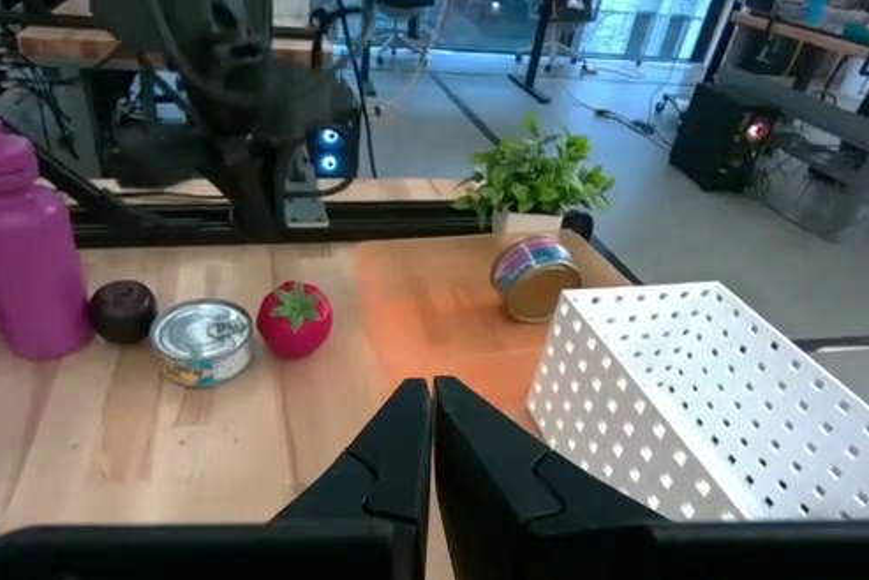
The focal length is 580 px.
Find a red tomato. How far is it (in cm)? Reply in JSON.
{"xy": [293, 314], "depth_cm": 48.7}
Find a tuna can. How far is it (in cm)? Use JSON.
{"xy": [203, 330], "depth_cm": 49.1}
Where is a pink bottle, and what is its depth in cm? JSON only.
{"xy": [14, 221], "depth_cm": 42.1}
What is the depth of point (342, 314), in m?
0.583
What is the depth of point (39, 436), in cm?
42.6
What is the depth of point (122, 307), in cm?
49.2
